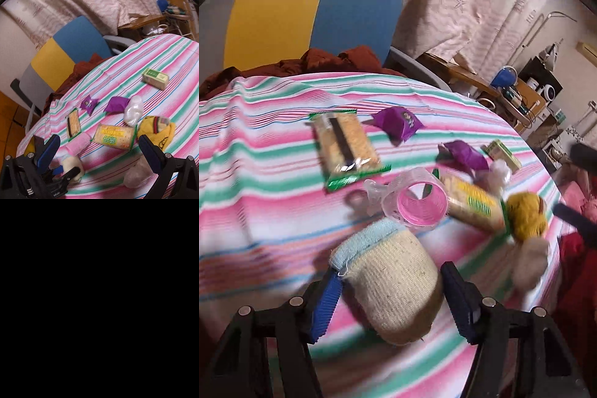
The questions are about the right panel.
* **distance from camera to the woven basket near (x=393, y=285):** 90 millimetres
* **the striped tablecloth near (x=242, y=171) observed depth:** 117 millimetres
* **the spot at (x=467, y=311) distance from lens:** 66 millimetres
